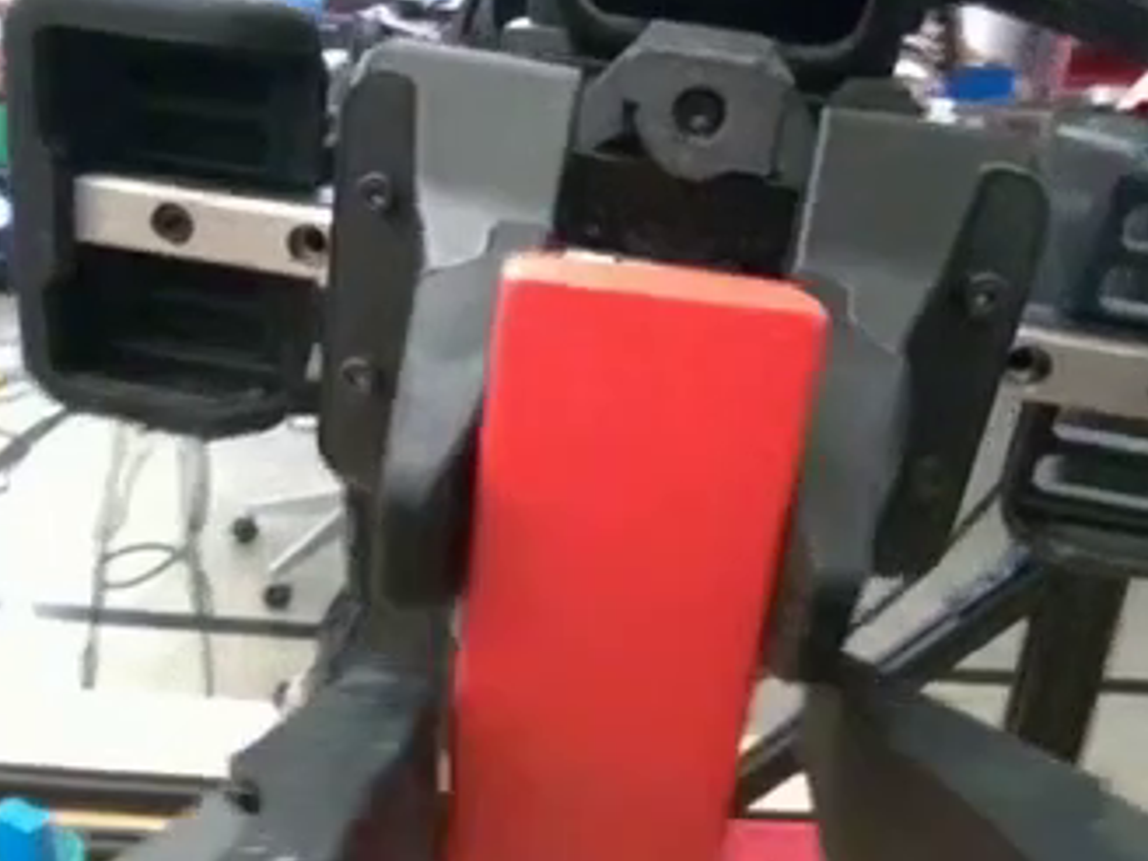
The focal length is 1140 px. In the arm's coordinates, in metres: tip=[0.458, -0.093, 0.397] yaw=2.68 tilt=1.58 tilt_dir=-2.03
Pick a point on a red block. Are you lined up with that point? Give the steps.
Red block: at (652, 376)
Where the gripper would land if it went straight down: (653, 705)
Offset right in the picture ≈ -0.004 m
Offset up in the picture ≈ -0.004 m
Picture right, in the arm's axes = (cos(yaw), sin(yaw)) = (cos(2.68), sin(2.68)) = (-0.895, 0.445)
Picture up, in the arm's axes = (-sin(yaw), cos(yaw)) = (-0.445, -0.895)
Move = offset right × picture right + offset up × picture up = -0.004 × (-0.895, 0.445) + (-0.004) × (-0.445, -0.895) = (0.005, 0.002) m
New position = tip + move = (0.458, -0.093) + (0.005, 0.002) = (0.463, -0.091) m
Length of the move = √(0.005² + 0.002²) = 0.005 m
Lined up (within 0.02 m)? 0.005 < 0.02, so yes
